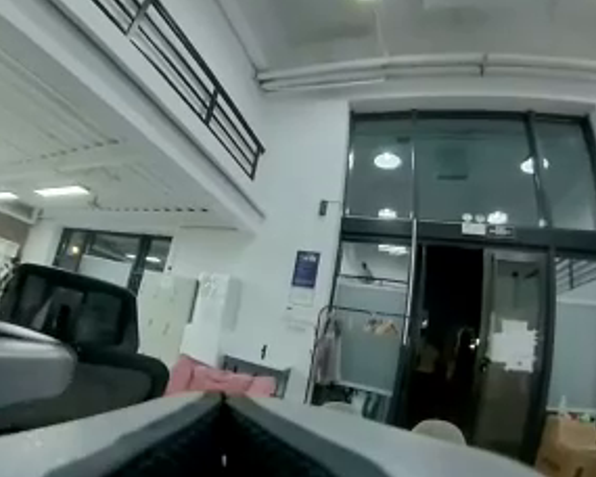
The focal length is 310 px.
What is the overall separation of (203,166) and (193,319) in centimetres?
193.5

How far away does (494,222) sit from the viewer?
3.925m

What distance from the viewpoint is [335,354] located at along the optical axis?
11.654ft

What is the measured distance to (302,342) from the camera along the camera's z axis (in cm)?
373.9

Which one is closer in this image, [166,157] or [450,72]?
[166,157]

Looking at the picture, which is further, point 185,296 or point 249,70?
point 249,70

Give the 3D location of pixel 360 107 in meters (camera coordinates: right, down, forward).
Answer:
(1.011, -1.991, 4.769)

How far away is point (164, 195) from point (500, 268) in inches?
178.29

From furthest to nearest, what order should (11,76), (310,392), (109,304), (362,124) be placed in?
(362,124), (310,392), (11,76), (109,304)

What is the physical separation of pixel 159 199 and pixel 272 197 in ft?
5.556

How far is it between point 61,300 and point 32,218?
7.063 metres

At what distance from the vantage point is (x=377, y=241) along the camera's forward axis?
422.1cm

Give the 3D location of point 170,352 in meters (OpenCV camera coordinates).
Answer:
(-1.556, 1.458, 3.610)

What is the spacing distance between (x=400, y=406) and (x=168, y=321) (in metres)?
3.061

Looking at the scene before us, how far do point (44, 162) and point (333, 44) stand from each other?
487.2 centimetres

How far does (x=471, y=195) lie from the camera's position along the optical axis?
13.520 ft

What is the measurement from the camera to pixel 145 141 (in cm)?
231.3

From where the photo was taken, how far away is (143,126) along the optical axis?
2.181m

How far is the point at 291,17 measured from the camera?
4.586 meters

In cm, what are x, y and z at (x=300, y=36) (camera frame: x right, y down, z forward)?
(16.2, -343.5, 495.1)

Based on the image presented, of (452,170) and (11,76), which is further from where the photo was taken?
(452,170)

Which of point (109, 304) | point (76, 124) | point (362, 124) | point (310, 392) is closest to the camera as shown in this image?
point (109, 304)

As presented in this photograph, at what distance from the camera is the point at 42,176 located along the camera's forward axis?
340.7cm
